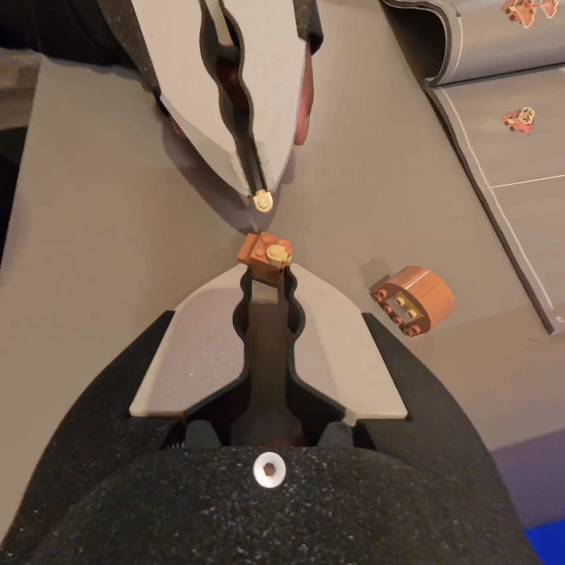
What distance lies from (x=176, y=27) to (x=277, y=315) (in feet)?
0.452

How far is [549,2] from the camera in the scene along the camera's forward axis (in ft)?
0.605

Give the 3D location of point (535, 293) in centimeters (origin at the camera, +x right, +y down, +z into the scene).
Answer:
(14.2, 0.7, 15.8)

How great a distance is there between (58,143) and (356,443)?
280mm

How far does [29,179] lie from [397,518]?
0.280 meters

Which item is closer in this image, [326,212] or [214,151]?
[214,151]

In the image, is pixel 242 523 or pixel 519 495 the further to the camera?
pixel 519 495

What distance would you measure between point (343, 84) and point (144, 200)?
0.180 m

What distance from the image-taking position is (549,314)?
15.4 centimetres

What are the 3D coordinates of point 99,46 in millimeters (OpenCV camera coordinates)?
(-149, -191, 211)

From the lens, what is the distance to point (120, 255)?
170mm

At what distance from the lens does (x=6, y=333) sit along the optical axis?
0.153 meters

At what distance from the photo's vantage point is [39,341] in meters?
0.152

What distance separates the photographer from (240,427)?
0.138 m

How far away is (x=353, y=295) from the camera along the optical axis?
162 mm

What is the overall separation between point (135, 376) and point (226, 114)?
0.343 feet

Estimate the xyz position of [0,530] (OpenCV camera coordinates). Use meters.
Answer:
(-0.138, 0.121, 0.121)

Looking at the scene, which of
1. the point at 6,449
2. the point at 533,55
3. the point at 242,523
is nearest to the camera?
the point at 242,523

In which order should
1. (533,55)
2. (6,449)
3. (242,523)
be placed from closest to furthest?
(242,523) → (6,449) → (533,55)

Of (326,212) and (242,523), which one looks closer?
(242,523)

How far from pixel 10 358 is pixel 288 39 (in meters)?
0.218

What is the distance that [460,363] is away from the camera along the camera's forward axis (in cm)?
14.9

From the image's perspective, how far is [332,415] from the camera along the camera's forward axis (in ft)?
0.216
